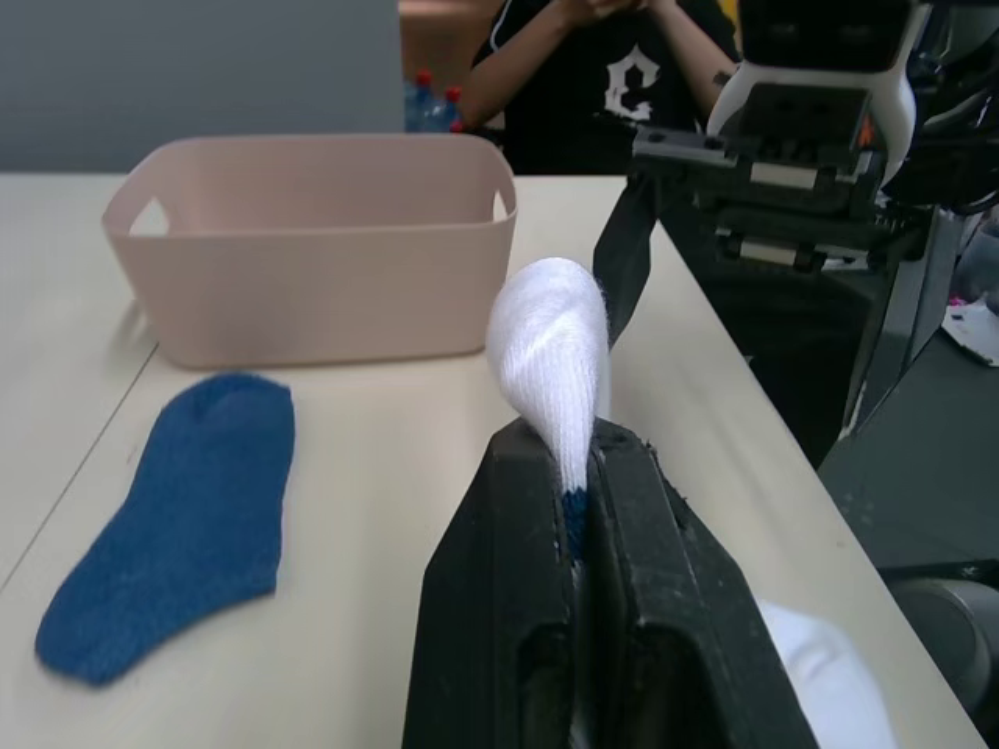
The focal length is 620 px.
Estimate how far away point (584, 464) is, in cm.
7.4
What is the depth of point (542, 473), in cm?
7.0
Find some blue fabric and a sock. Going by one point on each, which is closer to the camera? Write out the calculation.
Blue fabric: pixel (189, 550), depth ≈ 27.0 cm
Sock: pixel (547, 342), depth ≈ 8.6 cm
Compare the depths: 8.6 < 27.0
Closer: sock
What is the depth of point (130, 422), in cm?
35.0
